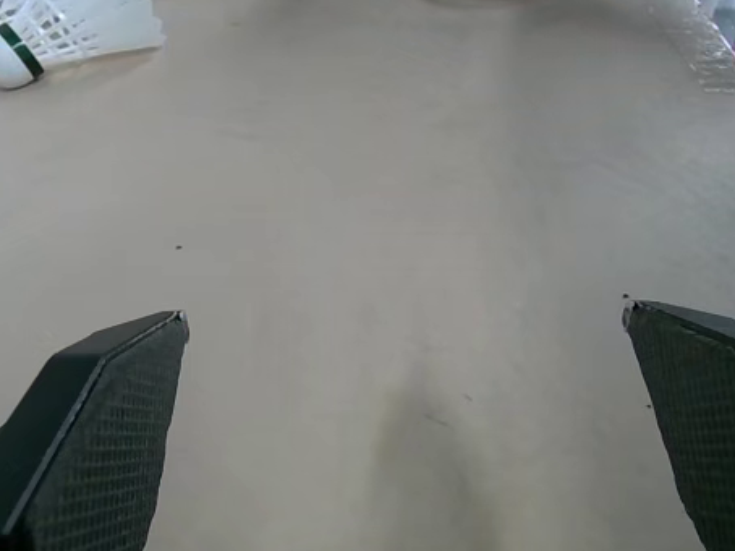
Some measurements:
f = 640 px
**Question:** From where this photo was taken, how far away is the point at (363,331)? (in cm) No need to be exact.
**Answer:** I'd say 18 cm.

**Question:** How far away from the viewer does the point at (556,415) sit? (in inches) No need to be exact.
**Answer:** It's 6 in away.

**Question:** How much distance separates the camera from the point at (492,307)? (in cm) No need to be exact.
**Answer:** 19 cm, roughly.

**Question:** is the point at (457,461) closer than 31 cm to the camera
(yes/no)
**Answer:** Yes

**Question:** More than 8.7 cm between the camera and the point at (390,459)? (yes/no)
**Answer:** Yes

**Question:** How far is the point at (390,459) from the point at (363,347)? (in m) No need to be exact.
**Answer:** ~0.04 m

